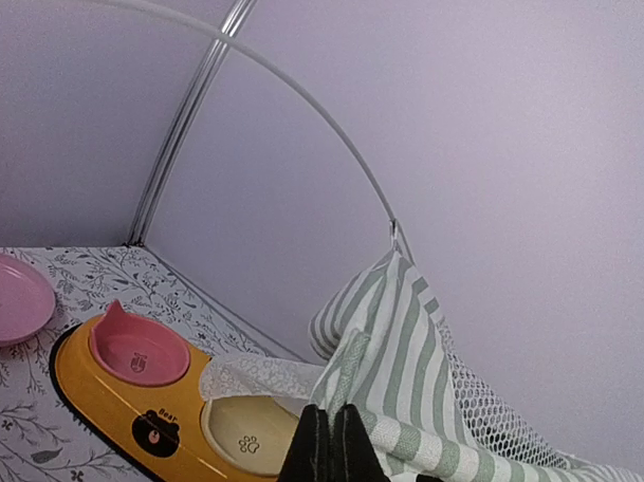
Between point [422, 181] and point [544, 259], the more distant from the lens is point [422, 181].
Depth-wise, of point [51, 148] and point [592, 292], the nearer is point [592, 292].
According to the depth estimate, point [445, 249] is 52.9cm from the camera.
